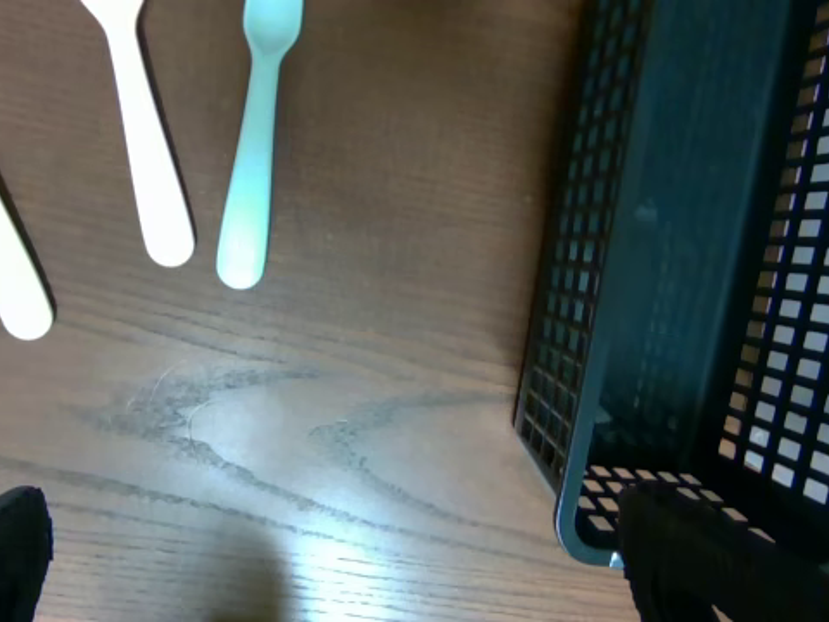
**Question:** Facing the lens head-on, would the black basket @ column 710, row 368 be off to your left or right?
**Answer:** left

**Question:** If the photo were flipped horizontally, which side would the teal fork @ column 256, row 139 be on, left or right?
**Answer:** right

